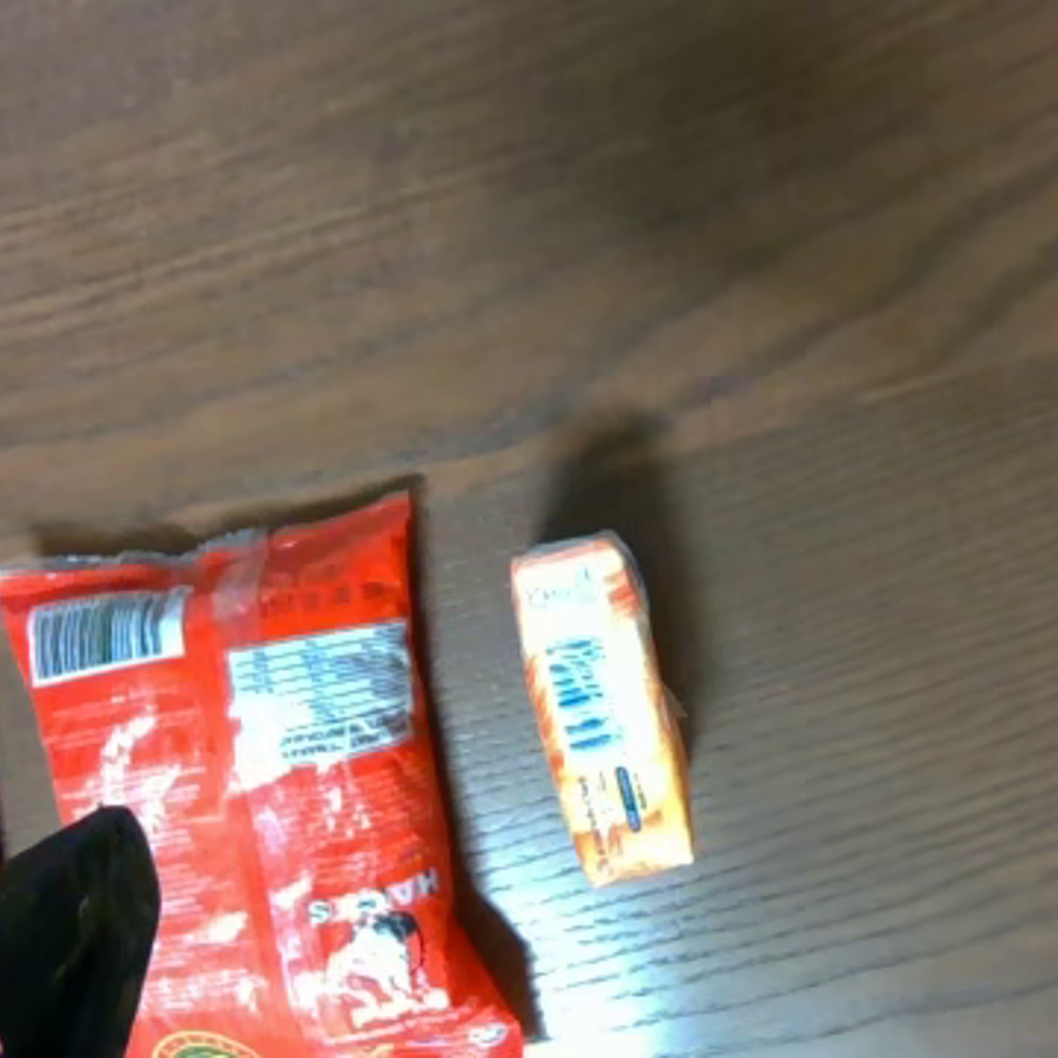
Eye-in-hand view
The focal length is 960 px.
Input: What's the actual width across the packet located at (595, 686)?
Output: 0.028 metres.
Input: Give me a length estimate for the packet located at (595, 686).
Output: 0.076 metres.
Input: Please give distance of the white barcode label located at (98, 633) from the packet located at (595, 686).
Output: 0.127 metres.
